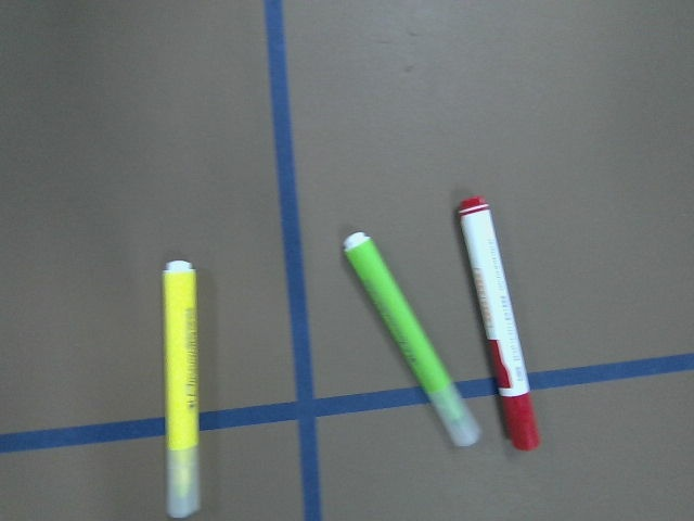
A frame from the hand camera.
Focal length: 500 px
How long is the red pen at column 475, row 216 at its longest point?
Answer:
14.4 cm
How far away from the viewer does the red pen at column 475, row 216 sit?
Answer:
27.8 cm
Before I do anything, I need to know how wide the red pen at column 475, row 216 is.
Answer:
1.6 cm
